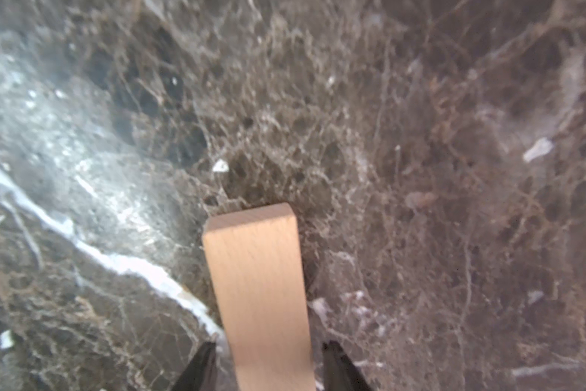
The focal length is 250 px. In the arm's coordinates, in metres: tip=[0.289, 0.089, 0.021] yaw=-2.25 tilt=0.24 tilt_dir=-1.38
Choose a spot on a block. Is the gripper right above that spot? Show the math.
Block: pixel (270, 357)
Going straight down, the gripper lands at: (270, 357)
Offset right in the image ≈ -0.001 m
Offset up in the image ≈ 0.008 m
Image right, in the arm's axes = (cos(yaw), sin(yaw)) = (cos(-2.25), sin(-2.25)) = (-0.628, -0.778)
Image up, in the arm's axes = (-sin(yaw), cos(yaw)) = (0.778, -0.628)
Move = offset right × image right + offset up × image up = -0.001 × (-0.628, -0.778) + 0.008 × (0.778, -0.628) = (0.007, -0.004) m
Target = tip + move = (0.289, 0.089) + (0.007, -0.004) = (0.296, 0.085) m
Length of the move = √(0.007² + (-0.004)²) = 0.008 m
Lined up (within 0.02 m)? 0.008 < 0.02, so yes
